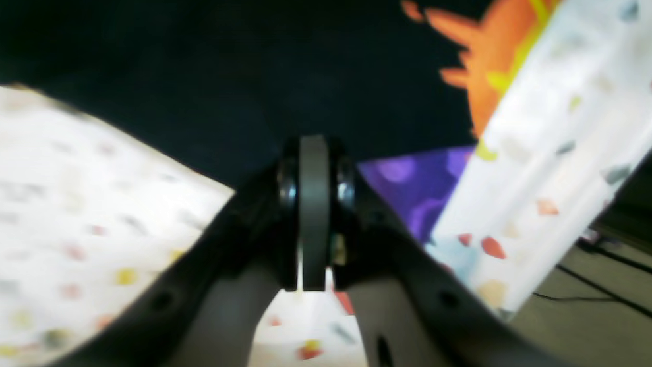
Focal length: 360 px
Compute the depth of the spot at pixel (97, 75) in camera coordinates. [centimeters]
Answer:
Approx. 18 cm.
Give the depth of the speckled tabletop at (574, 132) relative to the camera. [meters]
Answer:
Approx. 0.16 m.
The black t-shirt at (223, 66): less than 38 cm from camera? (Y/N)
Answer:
Y.
